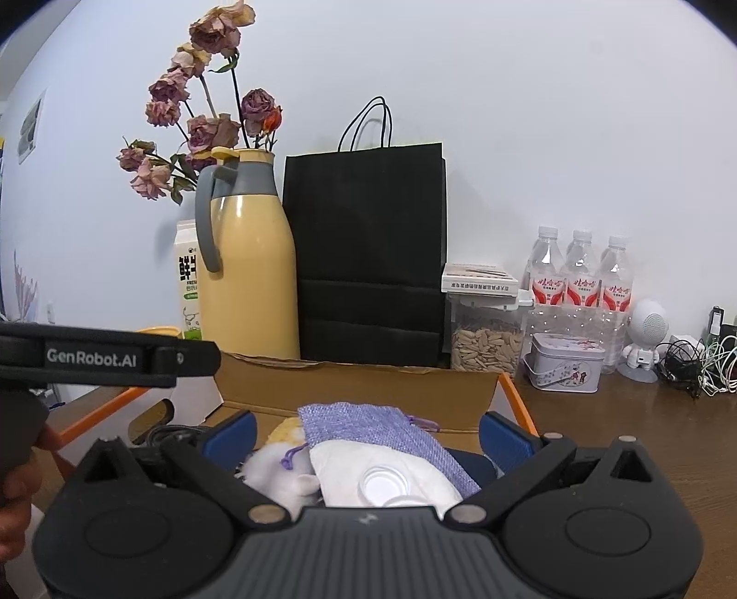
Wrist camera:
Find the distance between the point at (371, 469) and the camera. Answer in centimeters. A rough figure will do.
Roughly 19 centimeters

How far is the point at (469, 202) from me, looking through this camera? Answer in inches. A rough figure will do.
Roughly 20 inches

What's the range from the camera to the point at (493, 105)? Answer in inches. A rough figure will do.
Roughly 18 inches

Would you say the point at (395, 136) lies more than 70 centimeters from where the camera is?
No

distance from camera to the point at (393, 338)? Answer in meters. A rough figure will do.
Roughly 0.49 meters

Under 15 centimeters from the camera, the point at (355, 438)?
No

